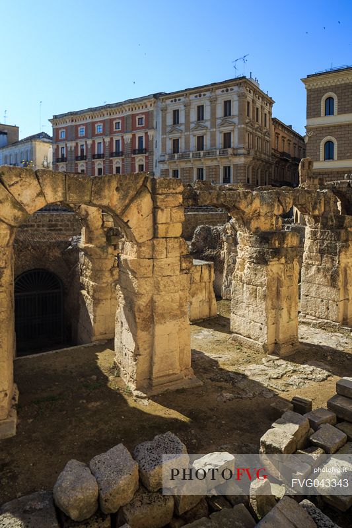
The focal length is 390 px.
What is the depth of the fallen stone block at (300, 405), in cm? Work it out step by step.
Edges: (290, 403), (312, 403)
Physical size: about 32.9 cm
Size in the image = 312 - 290 = 22 px
Depth = focal length * physical size / size in the image = 390 * 32.9 / 22 = 583.2 cm
